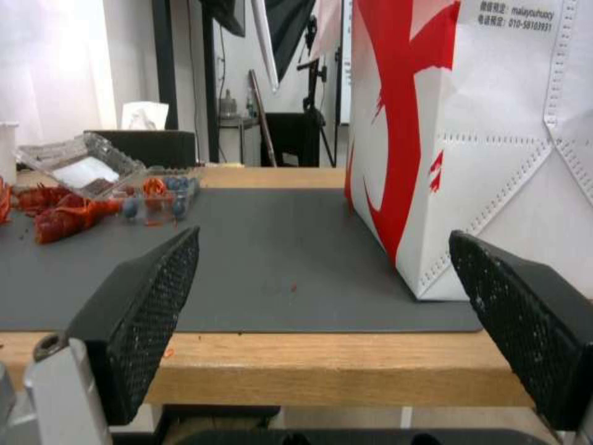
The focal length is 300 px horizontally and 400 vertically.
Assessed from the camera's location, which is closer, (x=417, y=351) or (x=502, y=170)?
(x=417, y=351)

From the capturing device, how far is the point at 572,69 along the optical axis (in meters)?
0.21

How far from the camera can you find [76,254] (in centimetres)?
32.0

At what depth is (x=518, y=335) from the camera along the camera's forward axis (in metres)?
0.08

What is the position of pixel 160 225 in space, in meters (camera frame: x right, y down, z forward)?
(-0.183, 0.004, 0.403)

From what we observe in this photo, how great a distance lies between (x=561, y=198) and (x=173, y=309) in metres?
0.28

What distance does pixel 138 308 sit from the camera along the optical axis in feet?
0.26

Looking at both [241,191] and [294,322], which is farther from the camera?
[241,191]

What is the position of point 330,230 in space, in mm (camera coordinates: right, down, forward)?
(43, 8, 391)

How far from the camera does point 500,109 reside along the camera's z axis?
21.4 centimetres

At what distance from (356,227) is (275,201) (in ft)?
0.55

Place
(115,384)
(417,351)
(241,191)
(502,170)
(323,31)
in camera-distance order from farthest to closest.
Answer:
(241,191) → (323,31) → (502,170) → (417,351) → (115,384)

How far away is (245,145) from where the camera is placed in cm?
195.4

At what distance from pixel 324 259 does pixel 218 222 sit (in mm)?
174

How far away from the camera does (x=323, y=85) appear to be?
248.4cm

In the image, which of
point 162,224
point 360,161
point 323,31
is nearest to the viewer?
point 323,31

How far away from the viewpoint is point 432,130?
216mm

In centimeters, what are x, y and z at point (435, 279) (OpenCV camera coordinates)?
(11.0, 3.4, 23.7)

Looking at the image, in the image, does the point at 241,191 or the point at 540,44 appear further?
the point at 241,191

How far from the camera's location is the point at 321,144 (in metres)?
2.53

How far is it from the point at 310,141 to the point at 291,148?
43.9cm

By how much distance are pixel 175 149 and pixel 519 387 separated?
0.72 m

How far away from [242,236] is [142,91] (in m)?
0.76
